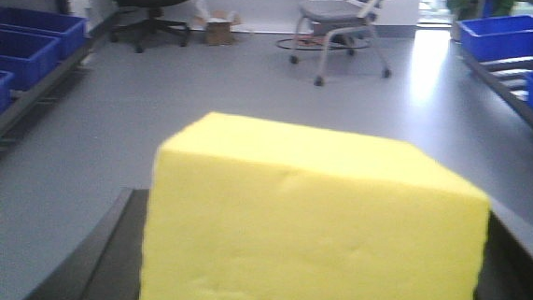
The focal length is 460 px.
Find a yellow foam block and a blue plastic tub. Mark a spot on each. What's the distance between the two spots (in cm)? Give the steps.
Yellow foam block: at (285, 228), depth ≈ 7.4 cm
Blue plastic tub: at (511, 36), depth ≈ 269.1 cm
Offset across the image ≈ 126.8 cm
Depth offset = 269.1 - 7.4 = 261.7 cm
Distance = √(offset across the image² + depth offset²) = √(126.8² + 261.7²) = 290.8 cm
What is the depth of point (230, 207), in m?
0.074
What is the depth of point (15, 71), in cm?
216.3
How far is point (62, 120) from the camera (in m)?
2.455
